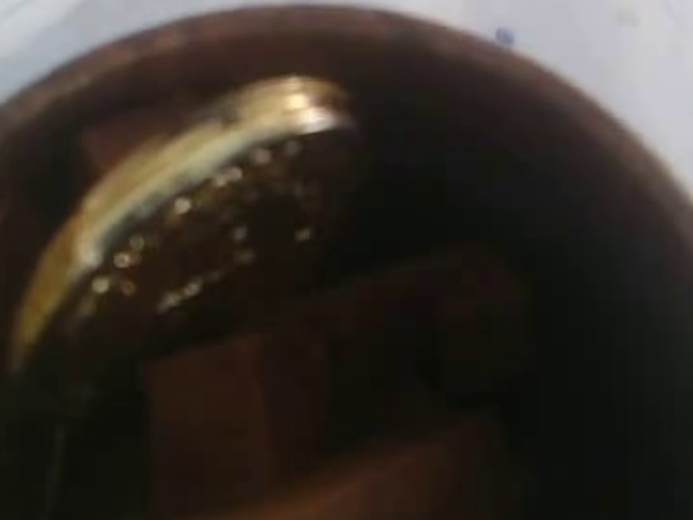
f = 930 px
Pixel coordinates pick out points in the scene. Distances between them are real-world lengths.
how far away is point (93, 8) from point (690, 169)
Around 12.7 inches.

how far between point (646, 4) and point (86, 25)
Around 12.3 inches.

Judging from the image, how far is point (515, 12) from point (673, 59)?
Around 3.6 inches.

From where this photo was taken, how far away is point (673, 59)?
Around 20.8 inches.

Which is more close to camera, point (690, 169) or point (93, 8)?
Point (93, 8).

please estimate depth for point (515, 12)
Around 20.3 inches.

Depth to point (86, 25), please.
Around 16.7 inches.

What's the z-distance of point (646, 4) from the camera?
Around 21.0 inches.

